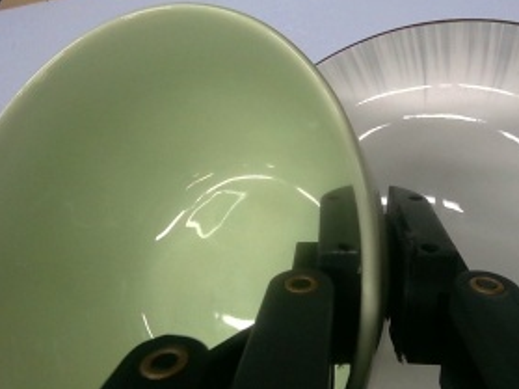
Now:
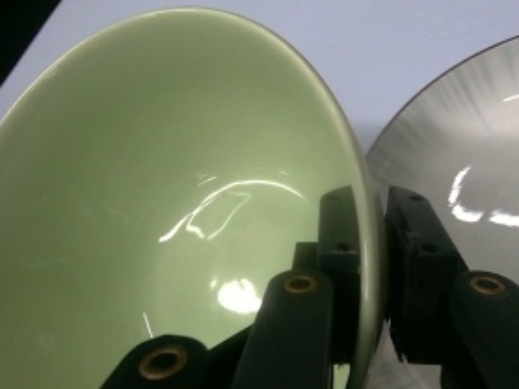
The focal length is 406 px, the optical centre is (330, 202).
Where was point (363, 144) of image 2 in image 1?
hidden
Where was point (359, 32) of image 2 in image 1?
hidden
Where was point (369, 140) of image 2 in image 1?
hidden
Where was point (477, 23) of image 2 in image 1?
[332, 33]
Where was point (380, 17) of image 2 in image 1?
hidden
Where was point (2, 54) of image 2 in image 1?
out of view
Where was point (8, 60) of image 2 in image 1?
out of view
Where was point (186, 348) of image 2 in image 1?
on the gripper
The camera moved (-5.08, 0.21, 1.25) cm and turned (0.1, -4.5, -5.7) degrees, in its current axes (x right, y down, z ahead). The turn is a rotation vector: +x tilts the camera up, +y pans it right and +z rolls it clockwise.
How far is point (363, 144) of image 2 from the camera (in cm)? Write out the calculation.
In image 1: hidden, so can't triangulate
Depth by eye ≈ 21.8 cm
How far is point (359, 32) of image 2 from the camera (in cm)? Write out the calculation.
In image 1: hidden, so can't triangulate
Depth by eye ≈ 25.6 cm
